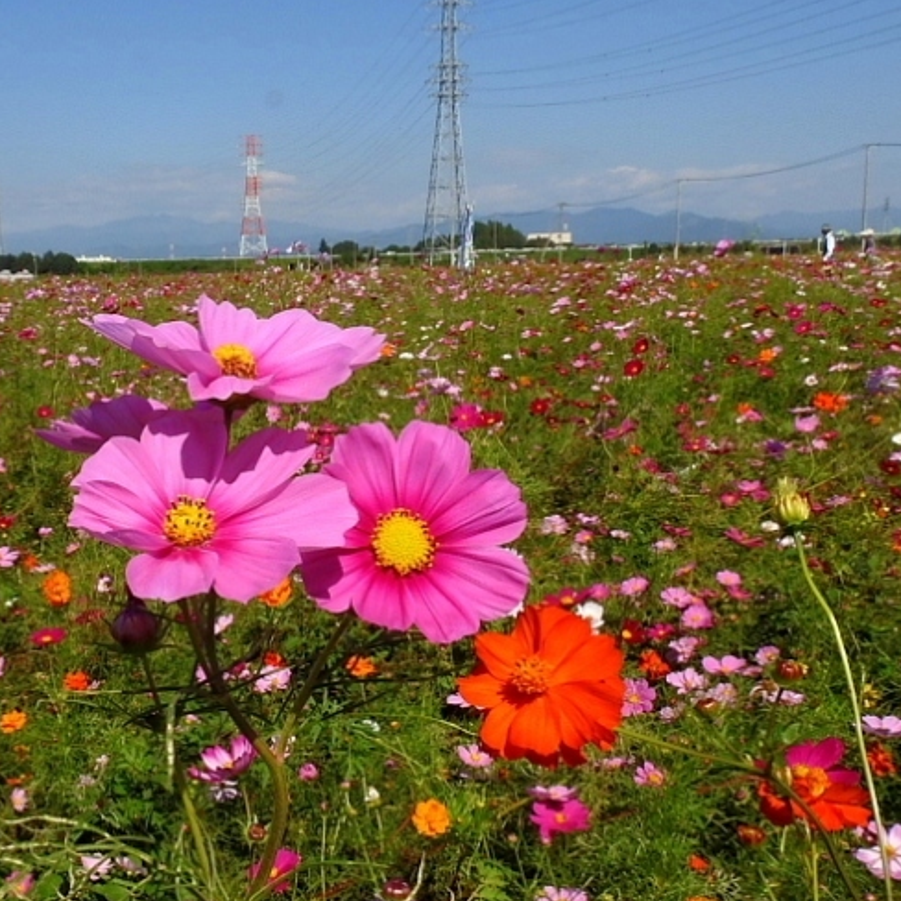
point x=126, y=506/the orange flower with dark center seen at x=547, y=687 closer to camera: point x=126, y=506
the wildflower seen at x=248, y=351 z distance from camera: 34.8 cm
point x=818, y=767 range from camera: 52.9 cm
point x=325, y=517 z distance from camera: 31.0 cm
point x=161, y=464 observed depth: 32.7 cm
distance from the orange flower with dark center seen at x=547, y=687 to the wildflower seen at x=248, y=351: 14.9 cm
